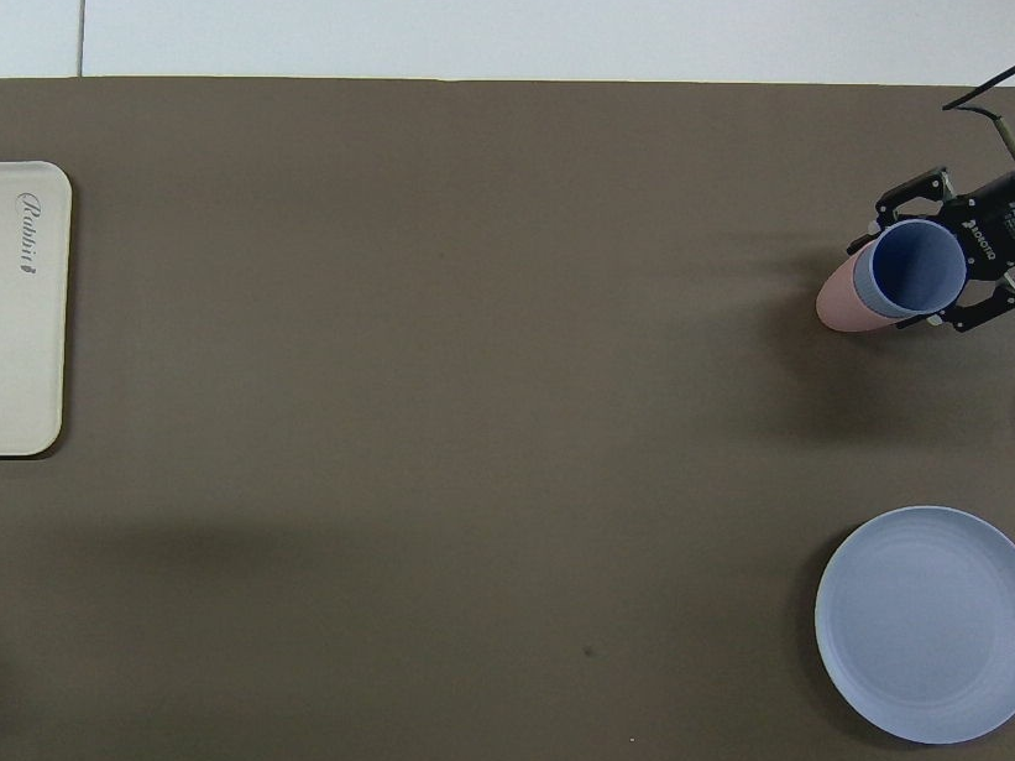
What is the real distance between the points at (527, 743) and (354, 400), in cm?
37.8
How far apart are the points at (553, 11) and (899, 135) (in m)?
0.388
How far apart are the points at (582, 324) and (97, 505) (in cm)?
52.5
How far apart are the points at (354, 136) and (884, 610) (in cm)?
72.1
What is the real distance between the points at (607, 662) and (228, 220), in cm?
59.5
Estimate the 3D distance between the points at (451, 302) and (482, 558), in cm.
26.4
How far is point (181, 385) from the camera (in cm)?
87.3
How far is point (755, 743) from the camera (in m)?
0.822
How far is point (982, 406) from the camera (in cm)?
85.8
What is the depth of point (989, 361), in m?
0.872
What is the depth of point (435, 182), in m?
0.888
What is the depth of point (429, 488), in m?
0.850
